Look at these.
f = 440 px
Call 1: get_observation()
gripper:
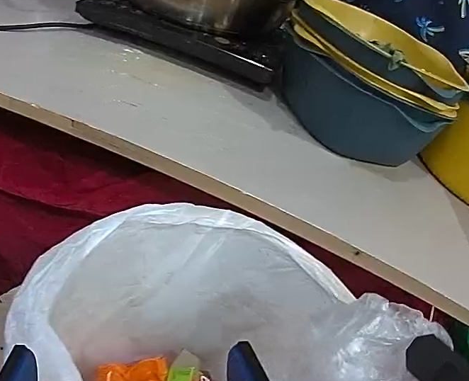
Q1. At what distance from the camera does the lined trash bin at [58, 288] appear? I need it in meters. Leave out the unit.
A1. 0.234

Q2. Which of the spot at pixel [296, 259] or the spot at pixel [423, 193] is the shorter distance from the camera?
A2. spot at pixel [296, 259]

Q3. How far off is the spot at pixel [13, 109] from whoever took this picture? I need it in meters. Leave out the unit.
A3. 0.374

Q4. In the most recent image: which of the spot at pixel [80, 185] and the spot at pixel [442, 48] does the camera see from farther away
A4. spot at pixel [442, 48]

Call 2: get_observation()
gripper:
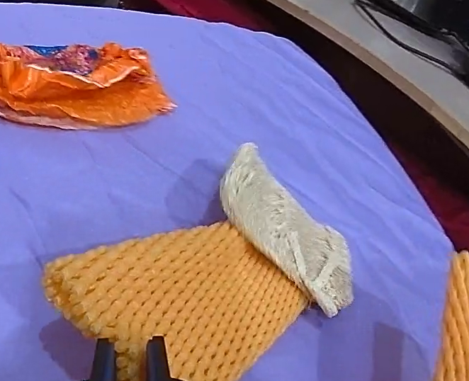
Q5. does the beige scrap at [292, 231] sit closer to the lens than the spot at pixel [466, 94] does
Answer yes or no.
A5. yes

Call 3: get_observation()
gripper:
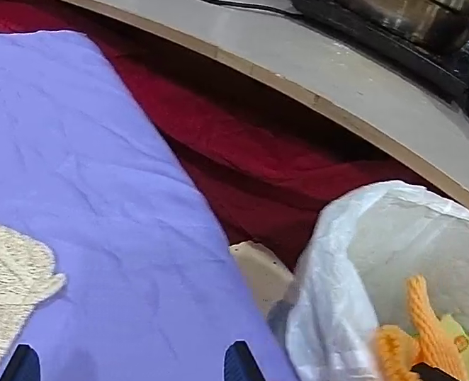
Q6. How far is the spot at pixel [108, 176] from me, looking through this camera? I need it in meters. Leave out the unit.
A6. 0.299

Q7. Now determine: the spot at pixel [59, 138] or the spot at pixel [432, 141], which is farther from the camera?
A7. spot at pixel [432, 141]

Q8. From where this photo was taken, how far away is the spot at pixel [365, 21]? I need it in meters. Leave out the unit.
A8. 0.562

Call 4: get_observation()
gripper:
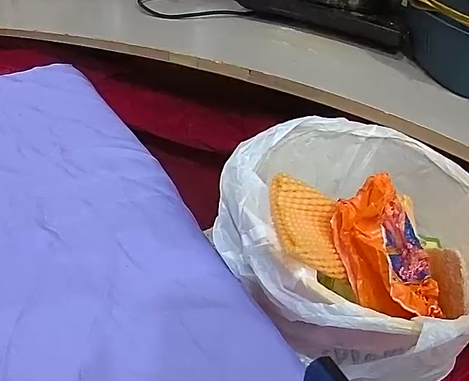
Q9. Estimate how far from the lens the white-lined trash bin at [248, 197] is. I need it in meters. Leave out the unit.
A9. 0.314

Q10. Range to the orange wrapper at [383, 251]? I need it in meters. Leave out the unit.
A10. 0.273

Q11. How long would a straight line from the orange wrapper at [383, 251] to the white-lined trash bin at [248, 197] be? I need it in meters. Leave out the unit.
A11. 0.103

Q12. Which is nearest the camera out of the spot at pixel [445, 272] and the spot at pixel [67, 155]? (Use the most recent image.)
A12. spot at pixel [445, 272]

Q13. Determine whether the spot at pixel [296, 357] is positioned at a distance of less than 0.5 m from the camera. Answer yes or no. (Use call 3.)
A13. yes

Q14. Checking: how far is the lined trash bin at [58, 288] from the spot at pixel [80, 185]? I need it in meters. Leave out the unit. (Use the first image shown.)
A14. 0.247

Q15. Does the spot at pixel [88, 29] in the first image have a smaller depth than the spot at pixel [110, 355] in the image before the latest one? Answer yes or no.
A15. no

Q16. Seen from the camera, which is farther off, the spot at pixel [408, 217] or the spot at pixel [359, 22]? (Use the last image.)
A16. spot at pixel [359, 22]

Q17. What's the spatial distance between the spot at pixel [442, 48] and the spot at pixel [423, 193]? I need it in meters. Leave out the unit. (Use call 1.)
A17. 0.328

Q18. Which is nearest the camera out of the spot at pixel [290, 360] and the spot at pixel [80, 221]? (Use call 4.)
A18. spot at pixel [290, 360]

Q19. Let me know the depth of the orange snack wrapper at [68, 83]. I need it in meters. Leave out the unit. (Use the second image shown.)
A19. 0.230

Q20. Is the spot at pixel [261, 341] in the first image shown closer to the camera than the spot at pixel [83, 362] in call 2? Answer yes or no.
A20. no

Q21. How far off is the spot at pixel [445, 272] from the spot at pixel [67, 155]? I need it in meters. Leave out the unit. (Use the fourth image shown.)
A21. 0.352

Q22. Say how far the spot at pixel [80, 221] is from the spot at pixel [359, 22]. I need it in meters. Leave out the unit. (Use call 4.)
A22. 0.499

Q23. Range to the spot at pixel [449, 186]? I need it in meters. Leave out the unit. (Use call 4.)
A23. 0.401

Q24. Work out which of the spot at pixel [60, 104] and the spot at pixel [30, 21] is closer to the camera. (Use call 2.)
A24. spot at pixel [60, 104]

